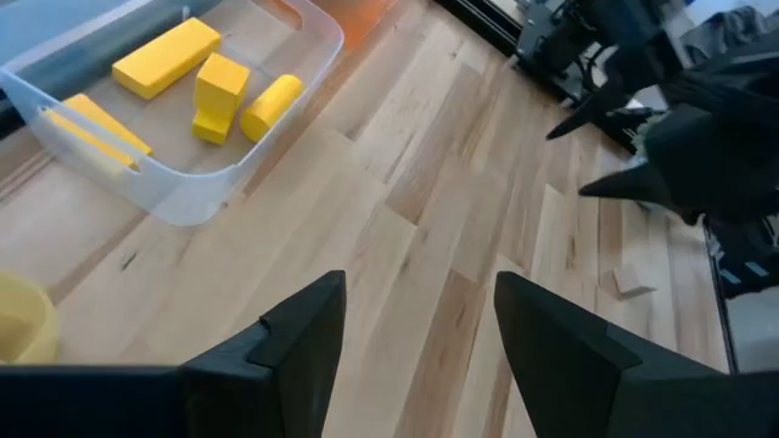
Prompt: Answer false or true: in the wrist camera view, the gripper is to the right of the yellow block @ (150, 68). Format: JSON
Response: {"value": "true"}

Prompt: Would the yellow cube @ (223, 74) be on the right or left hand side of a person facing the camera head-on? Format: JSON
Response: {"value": "right"}

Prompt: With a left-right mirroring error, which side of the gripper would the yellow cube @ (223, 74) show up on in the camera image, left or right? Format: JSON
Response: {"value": "right"}

